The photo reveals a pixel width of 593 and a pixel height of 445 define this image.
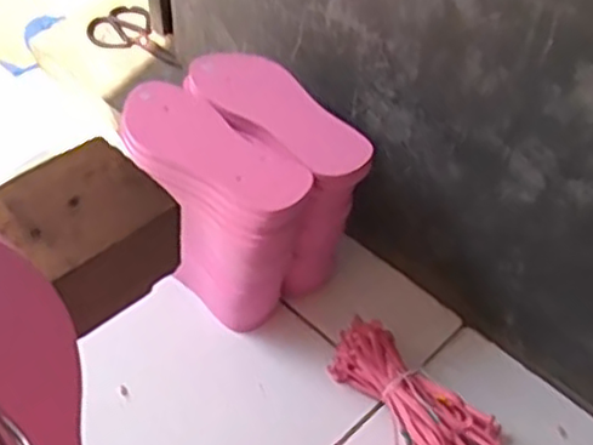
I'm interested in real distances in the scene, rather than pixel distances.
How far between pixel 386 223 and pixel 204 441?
33.7cm

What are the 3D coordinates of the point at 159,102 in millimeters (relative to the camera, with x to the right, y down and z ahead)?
(-149, -130, 841)

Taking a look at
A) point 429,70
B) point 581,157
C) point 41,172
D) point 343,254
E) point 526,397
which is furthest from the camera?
point 343,254

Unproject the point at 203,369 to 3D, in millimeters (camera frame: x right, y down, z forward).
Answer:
(-108, 170, 896)

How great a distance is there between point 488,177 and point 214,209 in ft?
0.917

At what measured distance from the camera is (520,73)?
0.706 metres

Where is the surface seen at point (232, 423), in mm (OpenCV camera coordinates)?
(-74, 230, 884)

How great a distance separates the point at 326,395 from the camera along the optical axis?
894mm

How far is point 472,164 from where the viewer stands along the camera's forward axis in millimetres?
803

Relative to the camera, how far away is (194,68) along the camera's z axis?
89.0 cm

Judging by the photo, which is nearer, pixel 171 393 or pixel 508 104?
pixel 508 104

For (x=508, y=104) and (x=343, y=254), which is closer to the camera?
(x=508, y=104)

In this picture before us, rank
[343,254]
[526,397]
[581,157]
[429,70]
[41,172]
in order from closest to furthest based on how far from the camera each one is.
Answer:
[41,172] < [581,157] < [429,70] < [526,397] < [343,254]

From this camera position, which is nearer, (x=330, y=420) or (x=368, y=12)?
(x=368, y=12)

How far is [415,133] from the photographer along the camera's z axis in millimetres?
845

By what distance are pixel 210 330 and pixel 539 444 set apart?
383 mm

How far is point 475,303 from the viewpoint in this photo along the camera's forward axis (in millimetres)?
905

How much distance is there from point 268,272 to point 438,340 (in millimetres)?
222

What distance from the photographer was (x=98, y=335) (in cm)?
87.8

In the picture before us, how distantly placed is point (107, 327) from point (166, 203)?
0.625 meters

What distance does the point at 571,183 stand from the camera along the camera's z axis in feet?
2.381

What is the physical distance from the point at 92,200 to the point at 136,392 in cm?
62.4

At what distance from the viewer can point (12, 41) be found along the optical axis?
1504 millimetres
